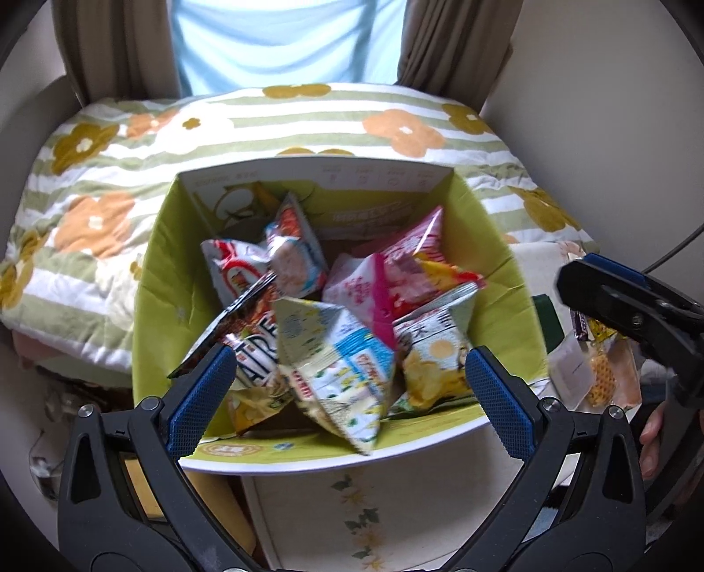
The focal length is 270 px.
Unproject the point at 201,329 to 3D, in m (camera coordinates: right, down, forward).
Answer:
(-0.158, 0.063, 0.250)

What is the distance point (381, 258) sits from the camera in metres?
0.26

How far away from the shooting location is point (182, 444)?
0.189 ft

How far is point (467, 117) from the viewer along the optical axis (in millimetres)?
1042

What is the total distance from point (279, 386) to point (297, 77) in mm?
1392

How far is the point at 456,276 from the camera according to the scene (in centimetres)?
26.3

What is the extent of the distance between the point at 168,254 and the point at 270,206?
0.13m

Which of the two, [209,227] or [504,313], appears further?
[209,227]

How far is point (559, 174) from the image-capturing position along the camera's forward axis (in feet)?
2.79

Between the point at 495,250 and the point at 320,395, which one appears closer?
the point at 320,395

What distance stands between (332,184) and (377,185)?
53 mm

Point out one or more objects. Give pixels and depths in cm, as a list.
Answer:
- black bag (255, 343): 20.0 cm
- green cardboard box (167, 282): 20.3 cm

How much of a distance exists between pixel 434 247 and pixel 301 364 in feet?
0.60

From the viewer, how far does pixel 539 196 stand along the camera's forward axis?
800 millimetres

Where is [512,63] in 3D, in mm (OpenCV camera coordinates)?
(805, -1032, 875)

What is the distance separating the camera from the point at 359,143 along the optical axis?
0.81 metres

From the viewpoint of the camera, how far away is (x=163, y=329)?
0.18 meters
